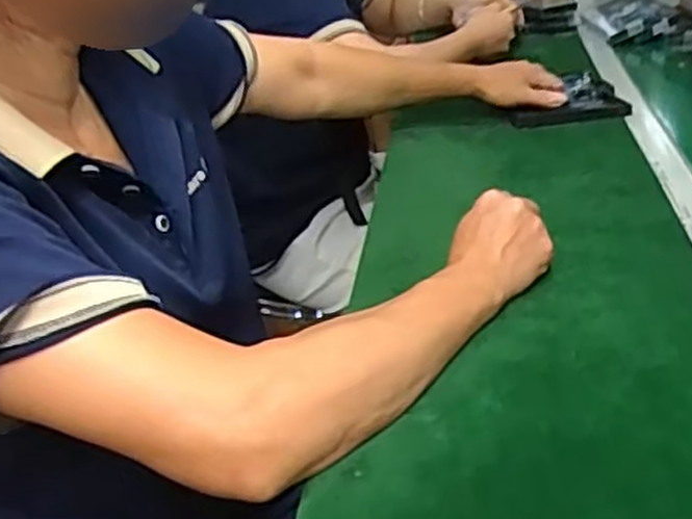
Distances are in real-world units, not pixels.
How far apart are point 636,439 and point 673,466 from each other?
0.03 meters

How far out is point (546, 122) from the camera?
0.99 m

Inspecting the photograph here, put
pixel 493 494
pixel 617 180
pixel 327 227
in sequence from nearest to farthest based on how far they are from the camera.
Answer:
1. pixel 493 494
2. pixel 617 180
3. pixel 327 227

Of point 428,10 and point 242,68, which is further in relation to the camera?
point 428,10

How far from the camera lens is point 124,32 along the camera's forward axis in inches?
20.61

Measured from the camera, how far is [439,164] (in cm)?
90.3

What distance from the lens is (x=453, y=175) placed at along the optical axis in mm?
872

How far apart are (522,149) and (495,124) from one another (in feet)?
0.33

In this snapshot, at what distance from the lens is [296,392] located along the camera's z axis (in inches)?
17.27

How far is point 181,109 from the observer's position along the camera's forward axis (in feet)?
2.25

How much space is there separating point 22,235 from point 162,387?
10.8cm

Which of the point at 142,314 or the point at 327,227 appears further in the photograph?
the point at 327,227

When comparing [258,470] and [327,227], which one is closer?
[258,470]

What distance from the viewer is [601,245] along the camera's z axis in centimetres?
67.7

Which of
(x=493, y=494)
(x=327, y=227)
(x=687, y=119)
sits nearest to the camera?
(x=493, y=494)

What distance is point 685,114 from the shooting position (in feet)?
4.79

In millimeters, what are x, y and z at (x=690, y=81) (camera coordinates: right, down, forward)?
(631, -327, 1396)

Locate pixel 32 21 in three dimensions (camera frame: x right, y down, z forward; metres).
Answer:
(-0.180, -0.137, 0.515)

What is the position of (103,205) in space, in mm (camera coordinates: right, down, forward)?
(-162, -34, 573)

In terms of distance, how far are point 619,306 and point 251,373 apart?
0.31 m

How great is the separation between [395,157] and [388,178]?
0.244ft

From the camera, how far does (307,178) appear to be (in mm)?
1324

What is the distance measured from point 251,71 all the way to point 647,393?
51.9 centimetres
